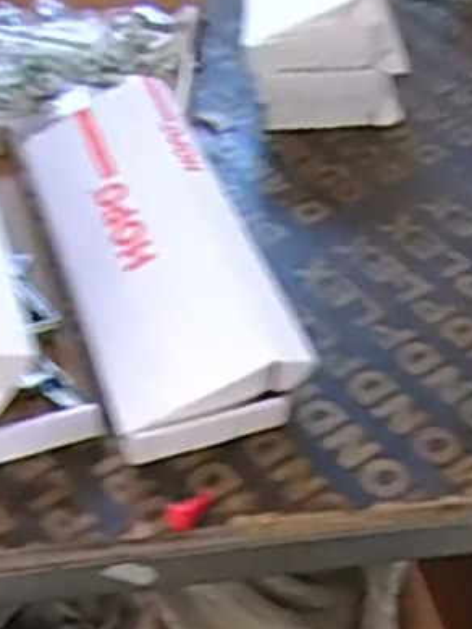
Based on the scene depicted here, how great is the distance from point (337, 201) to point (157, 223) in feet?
0.75

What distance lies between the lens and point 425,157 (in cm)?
102.3

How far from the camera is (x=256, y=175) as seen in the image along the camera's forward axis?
100.3 cm

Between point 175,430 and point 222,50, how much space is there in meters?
0.63

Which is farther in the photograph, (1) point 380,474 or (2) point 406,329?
(2) point 406,329

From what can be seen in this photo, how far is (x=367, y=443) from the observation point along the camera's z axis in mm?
744

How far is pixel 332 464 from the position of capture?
737 mm

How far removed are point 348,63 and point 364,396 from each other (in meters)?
0.39

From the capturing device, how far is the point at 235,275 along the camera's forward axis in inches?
31.03

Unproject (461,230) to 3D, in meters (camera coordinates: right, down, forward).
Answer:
(0.219, -0.080, 0.938)

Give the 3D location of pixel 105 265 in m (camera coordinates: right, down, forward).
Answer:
(-0.113, -0.041, 0.825)

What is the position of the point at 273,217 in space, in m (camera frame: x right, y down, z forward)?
(0.037, -0.094, 0.945)

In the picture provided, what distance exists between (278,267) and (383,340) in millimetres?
133

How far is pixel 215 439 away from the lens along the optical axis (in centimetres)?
74.0

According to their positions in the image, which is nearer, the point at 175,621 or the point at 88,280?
the point at 88,280

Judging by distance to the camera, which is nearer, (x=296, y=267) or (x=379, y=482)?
(x=379, y=482)

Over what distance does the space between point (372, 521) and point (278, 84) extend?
0.51m

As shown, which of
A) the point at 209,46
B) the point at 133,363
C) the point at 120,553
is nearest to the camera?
the point at 120,553

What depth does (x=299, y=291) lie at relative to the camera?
88.2cm

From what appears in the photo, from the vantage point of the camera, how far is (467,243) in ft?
3.03

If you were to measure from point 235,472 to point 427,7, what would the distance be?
2.533 feet

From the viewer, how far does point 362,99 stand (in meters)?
1.04

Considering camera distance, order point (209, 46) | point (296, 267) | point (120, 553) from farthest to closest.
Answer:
point (209, 46) > point (296, 267) > point (120, 553)
